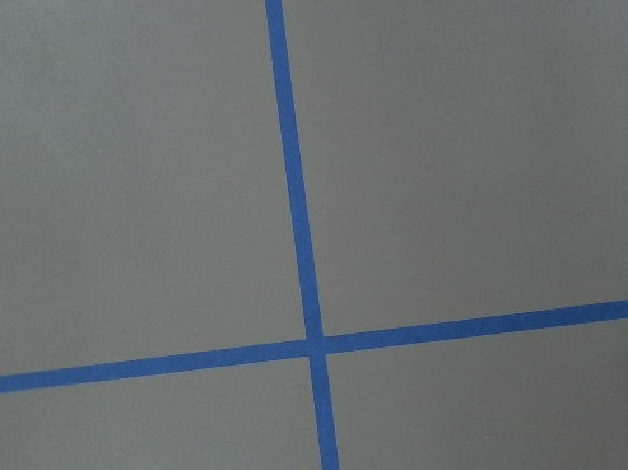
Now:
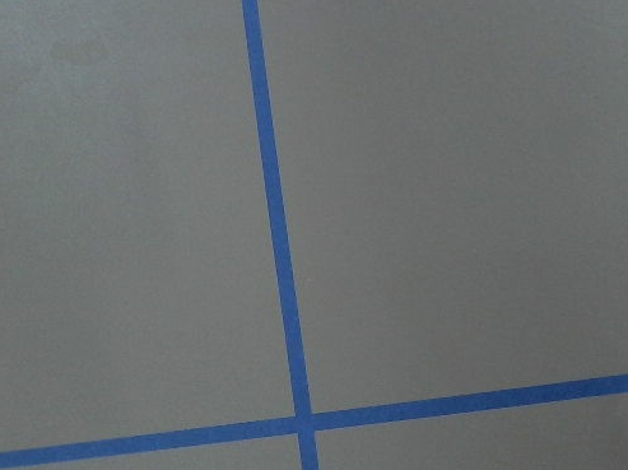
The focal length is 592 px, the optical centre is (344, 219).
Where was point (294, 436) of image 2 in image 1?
[305, 359]
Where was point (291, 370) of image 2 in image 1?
[302, 292]
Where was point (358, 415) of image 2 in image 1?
[371, 339]
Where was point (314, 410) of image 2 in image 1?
[325, 334]
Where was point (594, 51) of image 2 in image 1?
out of view
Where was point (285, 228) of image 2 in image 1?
[298, 147]
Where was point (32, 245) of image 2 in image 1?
[31, 162]
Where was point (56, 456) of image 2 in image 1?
[57, 380]
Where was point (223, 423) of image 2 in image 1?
[232, 346]
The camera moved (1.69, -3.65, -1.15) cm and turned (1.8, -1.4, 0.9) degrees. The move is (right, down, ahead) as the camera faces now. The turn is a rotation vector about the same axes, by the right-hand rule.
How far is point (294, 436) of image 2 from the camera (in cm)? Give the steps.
Match in image 1: (305, 359)
Lens distortion: small
Without the rotation = (305, 359) rotated by (-1.8, 1.4, -0.9) degrees = (322, 379)
Parallax in y = 379 - 436 = -57 px
Pixels from centre = 379 - 219 = 160 px
Depth = (focal length * move down - pixels from centre * move ahead) / parallax = (592 * (-3.65) - 160 * (-1.15)) / (-57) = (-2160.8 - (-184)) / (-57) = -1976.8 / (-57) = 34.7 cm
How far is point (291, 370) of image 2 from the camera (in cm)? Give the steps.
Match in image 1: (302, 292)
Lens distortion: small
Without the rotation = (302, 292) rotated by (-1.8, 1.4, -0.9) degrees = (318, 311)
Parallax in y = 311 - 370 = -59 px
Pixels from centre = 311 - 219 = 92 px
Depth = (focal length * move down - pixels from centre * move ahead) / parallax = (592 * (-3.65) - 92 * (-1.15)) / (-59) = (-2160.8 - (-105.8)) / (-59) = -2055 / (-59) = 34.8 cm
